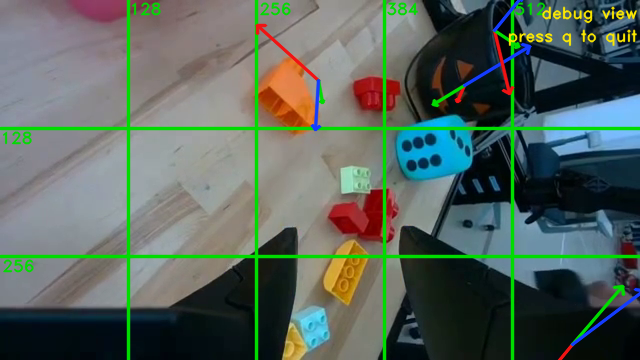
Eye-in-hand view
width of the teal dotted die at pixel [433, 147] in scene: 10.8cm
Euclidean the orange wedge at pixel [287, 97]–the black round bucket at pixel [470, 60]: 29.4cm
